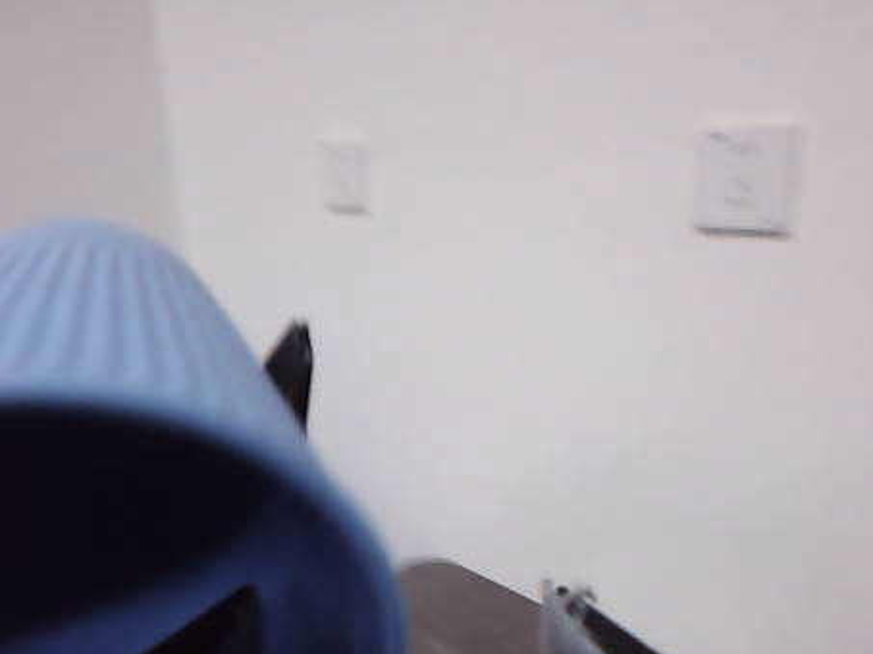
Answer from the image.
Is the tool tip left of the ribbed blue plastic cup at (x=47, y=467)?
no
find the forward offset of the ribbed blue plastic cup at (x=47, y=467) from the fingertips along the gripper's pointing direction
1.7 inches
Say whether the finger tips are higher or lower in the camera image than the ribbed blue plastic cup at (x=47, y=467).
lower
